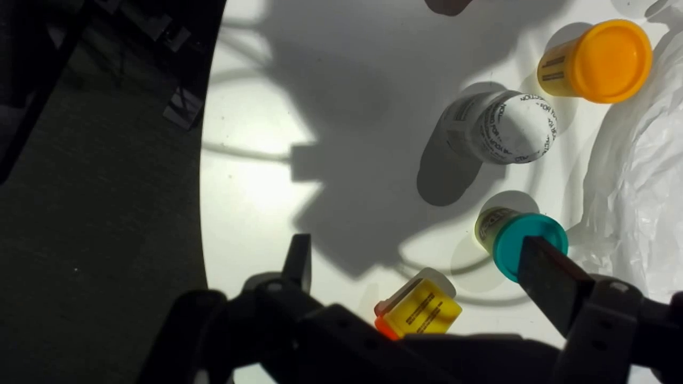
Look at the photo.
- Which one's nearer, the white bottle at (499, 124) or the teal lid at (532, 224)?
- the white bottle
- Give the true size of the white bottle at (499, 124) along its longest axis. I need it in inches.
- about 3.0 inches
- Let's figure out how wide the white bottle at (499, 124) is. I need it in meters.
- about 0.044 meters
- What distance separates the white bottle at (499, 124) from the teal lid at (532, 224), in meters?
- about 0.087 meters
